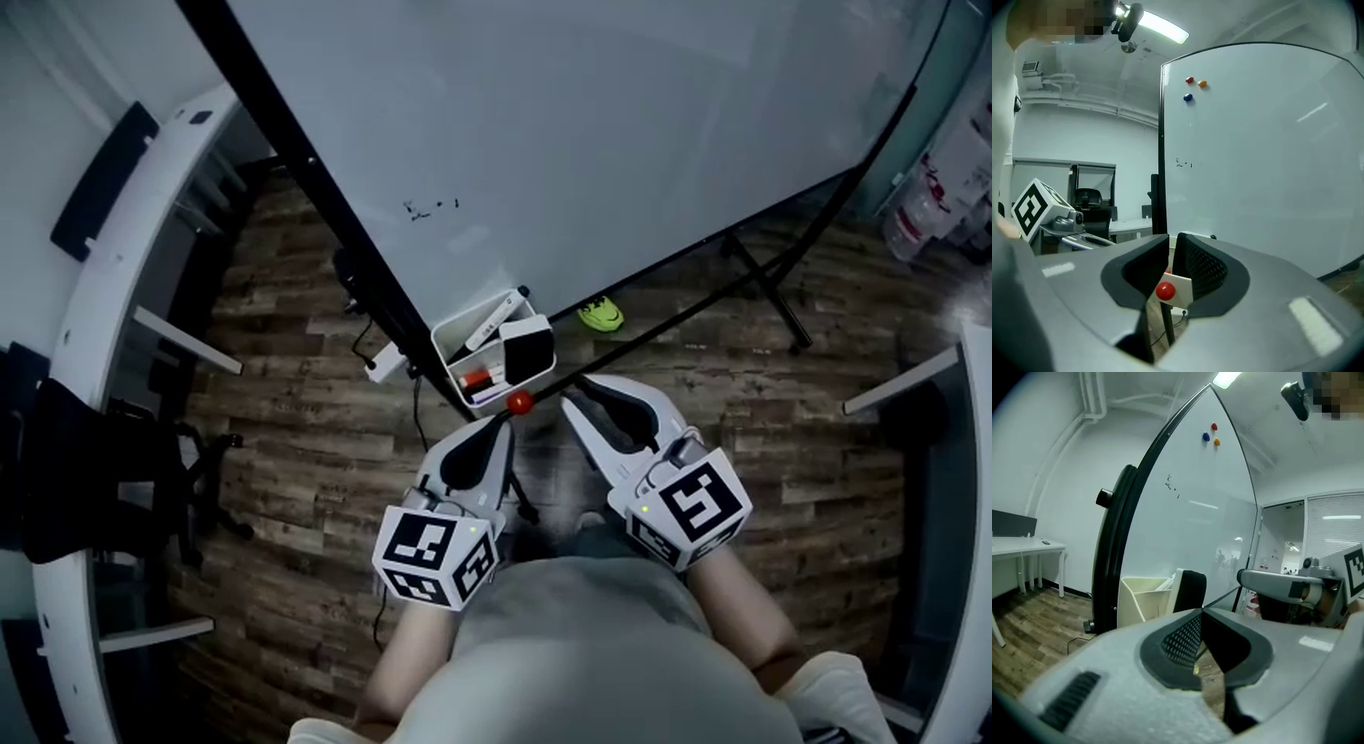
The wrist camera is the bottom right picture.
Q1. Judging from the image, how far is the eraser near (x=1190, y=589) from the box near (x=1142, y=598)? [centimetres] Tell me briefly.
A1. Between the eraser near (x=1190, y=589) and the box near (x=1142, y=598), the distance is 7.2cm.

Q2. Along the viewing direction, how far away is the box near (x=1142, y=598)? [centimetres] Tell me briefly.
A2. Relative to the camera, the box near (x=1142, y=598) sits at a depth of 15.0cm.

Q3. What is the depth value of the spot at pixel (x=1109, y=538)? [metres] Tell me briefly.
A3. The camera is separated from the spot at pixel (x=1109, y=538) by 0.139m.

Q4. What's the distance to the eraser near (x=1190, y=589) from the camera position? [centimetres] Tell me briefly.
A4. The eraser near (x=1190, y=589) is at a depth of 17.0cm.

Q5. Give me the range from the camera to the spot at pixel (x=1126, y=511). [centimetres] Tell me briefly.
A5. Seen from the camera, the spot at pixel (x=1126, y=511) lies at a depth of 15.1cm.

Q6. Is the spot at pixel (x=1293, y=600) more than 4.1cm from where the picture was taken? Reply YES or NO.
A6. YES

